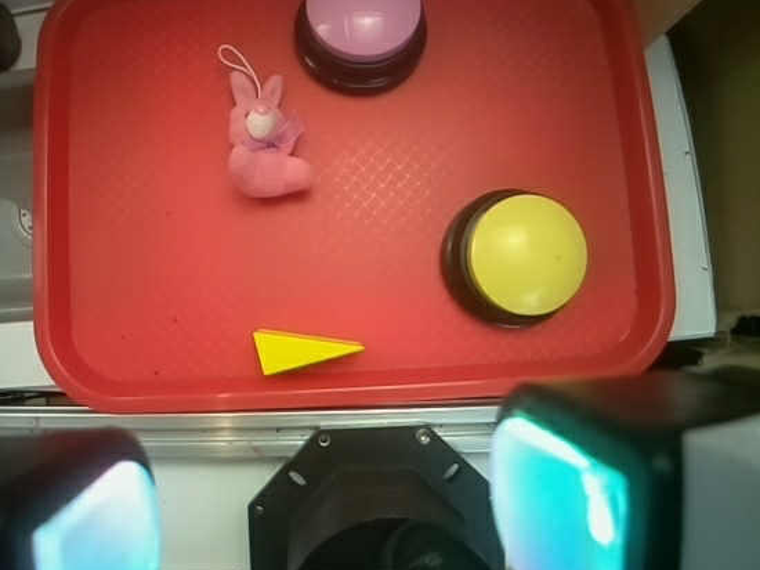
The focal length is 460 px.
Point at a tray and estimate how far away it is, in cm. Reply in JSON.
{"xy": [107, 302], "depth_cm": 29.9}
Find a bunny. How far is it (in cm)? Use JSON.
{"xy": [264, 145], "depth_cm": 28.8}
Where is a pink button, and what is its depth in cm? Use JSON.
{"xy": [361, 13], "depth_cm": 28.0}
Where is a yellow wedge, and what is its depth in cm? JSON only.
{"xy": [301, 350], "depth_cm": 27.7}
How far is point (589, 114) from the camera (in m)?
0.313
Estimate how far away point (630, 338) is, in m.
0.303
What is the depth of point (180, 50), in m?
0.310
